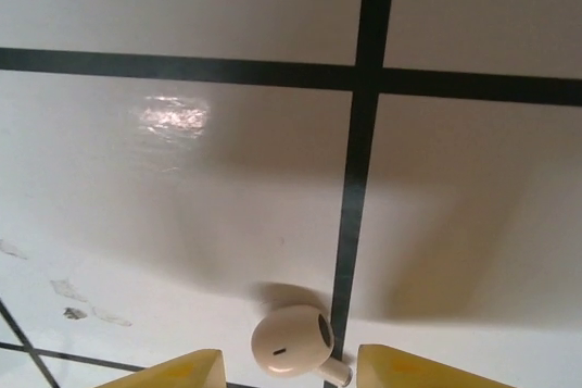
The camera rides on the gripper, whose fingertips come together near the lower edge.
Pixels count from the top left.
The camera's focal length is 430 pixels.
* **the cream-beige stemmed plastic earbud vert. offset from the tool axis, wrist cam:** Up 6 mm
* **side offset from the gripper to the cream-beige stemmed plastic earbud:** Right 1 mm
